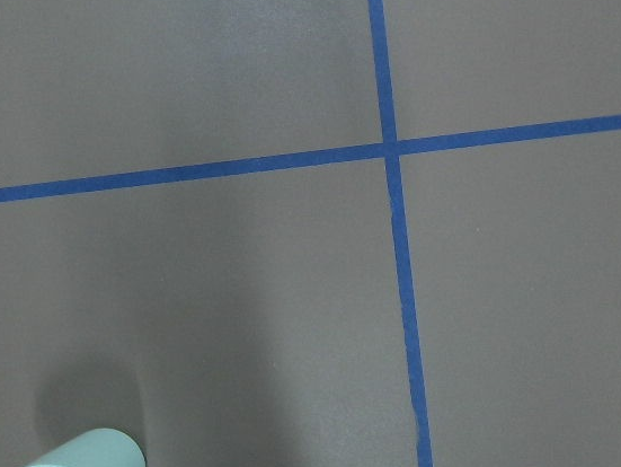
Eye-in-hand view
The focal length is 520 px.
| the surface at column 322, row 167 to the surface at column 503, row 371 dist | 19.0 cm |
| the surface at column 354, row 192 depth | 36.5 cm |
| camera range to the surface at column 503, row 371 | 36.7 cm |
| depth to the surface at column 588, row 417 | 36.8 cm |
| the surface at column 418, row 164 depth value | 36.5 cm |
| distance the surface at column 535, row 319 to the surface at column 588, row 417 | 7.8 cm |
